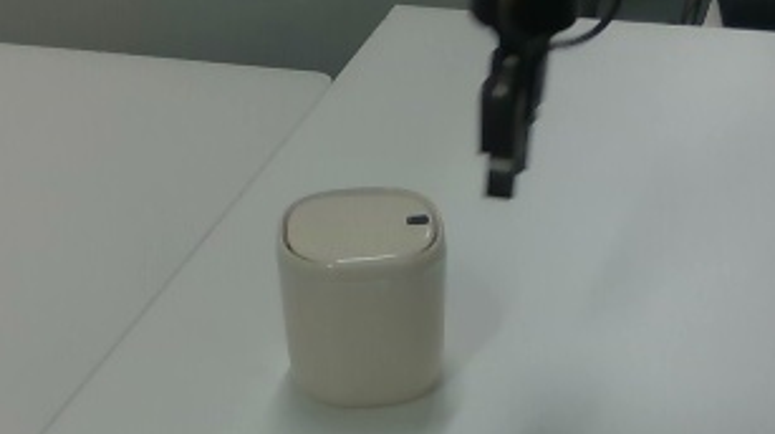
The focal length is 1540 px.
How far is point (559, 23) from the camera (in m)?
1.029
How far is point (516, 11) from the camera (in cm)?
101.9
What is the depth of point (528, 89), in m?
1.064
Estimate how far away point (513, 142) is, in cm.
105.5
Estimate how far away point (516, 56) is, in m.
1.038
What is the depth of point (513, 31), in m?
1.028
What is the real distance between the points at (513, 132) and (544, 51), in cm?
7.3
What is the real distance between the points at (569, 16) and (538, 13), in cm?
2.5
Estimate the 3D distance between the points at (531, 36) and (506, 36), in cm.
1.7
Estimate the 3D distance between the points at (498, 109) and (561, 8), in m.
0.077
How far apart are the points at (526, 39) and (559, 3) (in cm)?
3.1
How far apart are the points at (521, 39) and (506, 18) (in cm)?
1.7
